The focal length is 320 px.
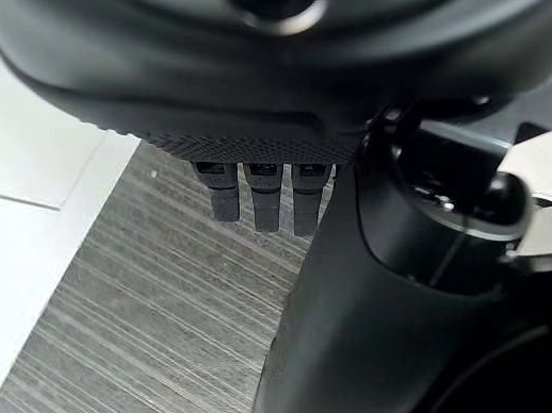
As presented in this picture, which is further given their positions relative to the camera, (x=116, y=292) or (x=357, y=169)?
(x=116, y=292)

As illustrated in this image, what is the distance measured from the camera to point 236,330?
59.0 centimetres

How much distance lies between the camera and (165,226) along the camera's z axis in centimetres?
64.8

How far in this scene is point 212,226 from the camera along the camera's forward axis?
2.070 feet

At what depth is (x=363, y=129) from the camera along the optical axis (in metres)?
0.064

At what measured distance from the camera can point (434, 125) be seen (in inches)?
2.12

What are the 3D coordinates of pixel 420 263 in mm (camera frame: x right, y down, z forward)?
(26, 10, 56)

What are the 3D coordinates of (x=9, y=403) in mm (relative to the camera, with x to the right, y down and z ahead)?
(-505, 376, 646)

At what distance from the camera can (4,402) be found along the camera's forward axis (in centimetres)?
64.8

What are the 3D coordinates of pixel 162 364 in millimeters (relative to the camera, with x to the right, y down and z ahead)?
(-204, 287, 604)

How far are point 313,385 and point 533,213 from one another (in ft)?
0.203

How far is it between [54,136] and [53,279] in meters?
0.307

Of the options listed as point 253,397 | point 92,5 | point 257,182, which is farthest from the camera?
point 253,397

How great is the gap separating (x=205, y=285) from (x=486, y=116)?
612mm

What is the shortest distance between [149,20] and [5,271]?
725 mm

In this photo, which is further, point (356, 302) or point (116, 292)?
point (116, 292)

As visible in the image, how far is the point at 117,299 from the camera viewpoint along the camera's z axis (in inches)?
25.27

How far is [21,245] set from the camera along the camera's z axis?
601 millimetres

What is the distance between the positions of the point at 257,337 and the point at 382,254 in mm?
571

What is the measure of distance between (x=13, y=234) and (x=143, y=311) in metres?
0.246

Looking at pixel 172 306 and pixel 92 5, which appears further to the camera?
pixel 172 306

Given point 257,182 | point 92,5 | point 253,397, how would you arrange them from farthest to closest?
point 253,397 > point 257,182 > point 92,5

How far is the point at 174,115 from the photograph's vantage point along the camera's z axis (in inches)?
2.60
